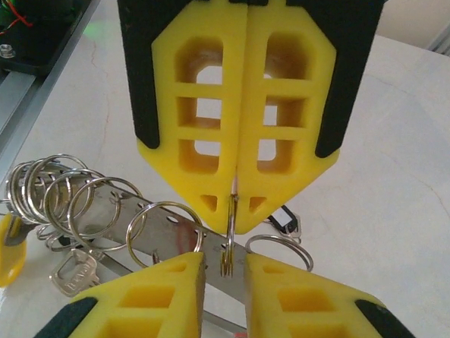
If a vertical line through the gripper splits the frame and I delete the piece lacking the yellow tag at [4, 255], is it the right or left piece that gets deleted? right
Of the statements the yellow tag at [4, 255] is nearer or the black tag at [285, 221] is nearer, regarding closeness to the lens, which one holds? the yellow tag is nearer
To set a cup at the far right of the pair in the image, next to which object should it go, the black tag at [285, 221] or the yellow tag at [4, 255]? the black tag
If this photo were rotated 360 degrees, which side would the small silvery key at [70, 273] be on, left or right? left
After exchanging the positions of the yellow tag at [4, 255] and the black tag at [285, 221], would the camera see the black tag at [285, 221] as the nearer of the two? yes
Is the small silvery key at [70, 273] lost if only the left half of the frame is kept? no
